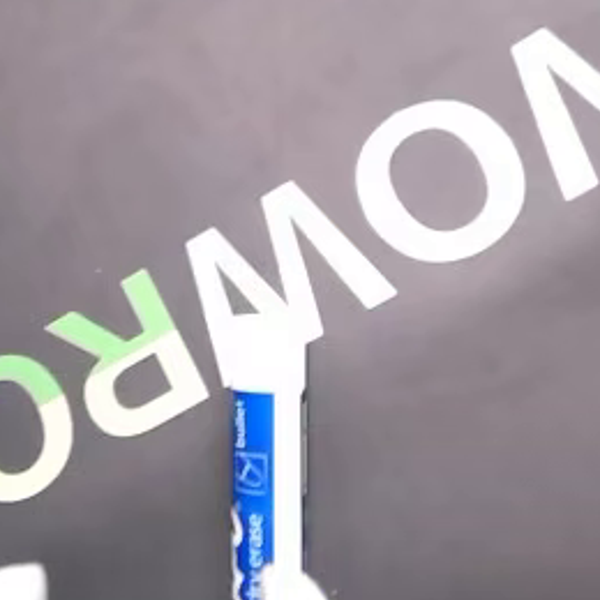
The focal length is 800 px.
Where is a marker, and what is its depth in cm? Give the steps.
Position in the image: (268, 363)
Endpoints: (231, 543), (303, 543)
Size in the image = 303 - 231 = 72 px
Actual size: about 1.7 cm
Depth = focal length * actual size / size in the image = 800 * 1.7 / 72 = 18.9 cm
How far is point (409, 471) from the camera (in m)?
0.196
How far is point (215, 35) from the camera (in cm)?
22.1
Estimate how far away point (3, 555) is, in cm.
22.4
